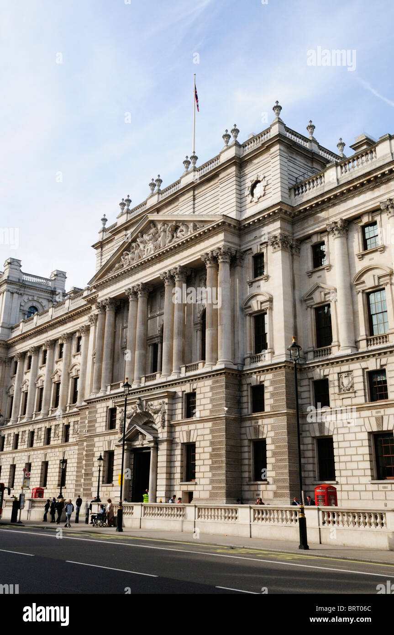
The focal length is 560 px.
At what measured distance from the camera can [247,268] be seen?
39.4m

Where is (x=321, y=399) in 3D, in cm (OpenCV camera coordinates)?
(747, 494, 3362)

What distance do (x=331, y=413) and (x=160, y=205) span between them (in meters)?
23.7

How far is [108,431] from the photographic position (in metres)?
45.5

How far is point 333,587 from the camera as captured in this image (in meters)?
11.8

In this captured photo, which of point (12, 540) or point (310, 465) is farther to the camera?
point (310, 465)

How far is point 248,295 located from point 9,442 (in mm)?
44881

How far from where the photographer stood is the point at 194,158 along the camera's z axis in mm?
45812

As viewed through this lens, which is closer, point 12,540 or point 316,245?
point 12,540

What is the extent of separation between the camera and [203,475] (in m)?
36.2

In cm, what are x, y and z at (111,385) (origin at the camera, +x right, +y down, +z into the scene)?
(-717, 573, 4712)

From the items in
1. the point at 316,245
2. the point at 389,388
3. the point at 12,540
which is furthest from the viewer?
the point at 316,245

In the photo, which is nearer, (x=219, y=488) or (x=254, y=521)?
(x=254, y=521)

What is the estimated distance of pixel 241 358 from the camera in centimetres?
3778

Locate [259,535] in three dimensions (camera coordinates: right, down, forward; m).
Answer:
(2.74, 9.61, 24.78)

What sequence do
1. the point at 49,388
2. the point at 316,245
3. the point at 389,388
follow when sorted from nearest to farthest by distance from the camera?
the point at 389,388, the point at 316,245, the point at 49,388

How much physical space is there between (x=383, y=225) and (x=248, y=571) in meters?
24.0

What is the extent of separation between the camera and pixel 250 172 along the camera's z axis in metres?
40.5

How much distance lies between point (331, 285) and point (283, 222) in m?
5.80

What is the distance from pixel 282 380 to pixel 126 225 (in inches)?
938

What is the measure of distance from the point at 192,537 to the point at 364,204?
837 inches

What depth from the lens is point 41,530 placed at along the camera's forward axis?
3250 centimetres

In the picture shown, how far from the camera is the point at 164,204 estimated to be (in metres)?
47.1
